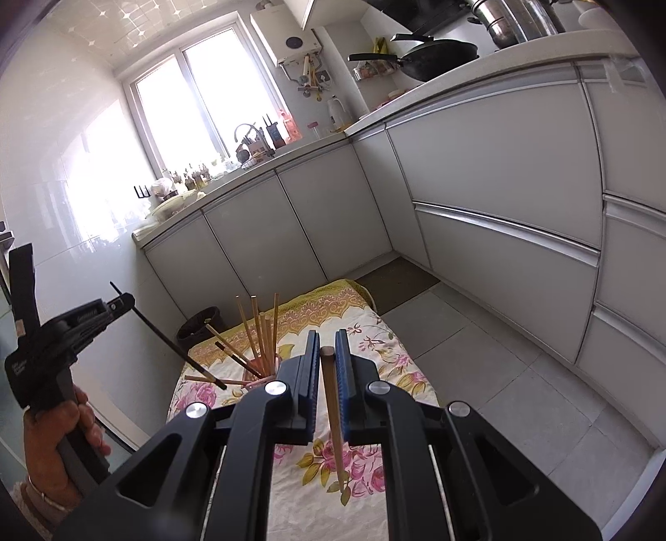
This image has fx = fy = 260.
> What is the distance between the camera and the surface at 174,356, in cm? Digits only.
98.2
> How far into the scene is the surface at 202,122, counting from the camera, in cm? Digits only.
149.1
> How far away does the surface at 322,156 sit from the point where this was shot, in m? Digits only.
1.153
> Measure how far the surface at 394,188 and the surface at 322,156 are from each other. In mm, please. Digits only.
399
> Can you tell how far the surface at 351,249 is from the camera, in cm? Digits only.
135.6
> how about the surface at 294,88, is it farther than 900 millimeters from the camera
Yep.
